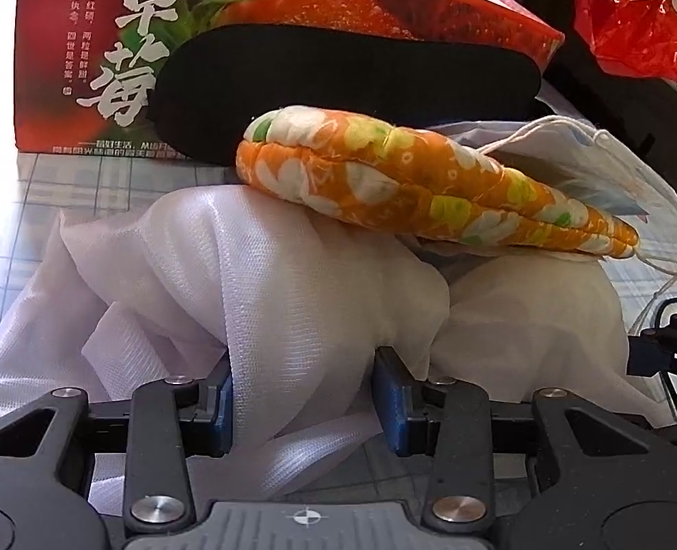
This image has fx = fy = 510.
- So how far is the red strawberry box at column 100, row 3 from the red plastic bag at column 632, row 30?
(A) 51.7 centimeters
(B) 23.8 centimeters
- (A) 51.7 centimeters
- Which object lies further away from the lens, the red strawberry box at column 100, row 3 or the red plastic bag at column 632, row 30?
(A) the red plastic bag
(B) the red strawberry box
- (A) the red plastic bag
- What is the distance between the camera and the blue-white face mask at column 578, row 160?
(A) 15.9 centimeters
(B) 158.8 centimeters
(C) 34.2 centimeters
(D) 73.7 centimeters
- (A) 15.9 centimeters
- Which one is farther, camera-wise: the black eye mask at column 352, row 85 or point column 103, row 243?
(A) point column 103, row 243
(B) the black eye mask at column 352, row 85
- (B) the black eye mask at column 352, row 85
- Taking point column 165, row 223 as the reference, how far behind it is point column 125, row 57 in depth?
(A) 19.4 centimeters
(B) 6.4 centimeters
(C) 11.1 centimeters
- (B) 6.4 centimeters
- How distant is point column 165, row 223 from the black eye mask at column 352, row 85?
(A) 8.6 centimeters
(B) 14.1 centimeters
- (B) 14.1 centimeters
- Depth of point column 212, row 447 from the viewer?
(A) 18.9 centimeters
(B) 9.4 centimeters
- (B) 9.4 centimeters
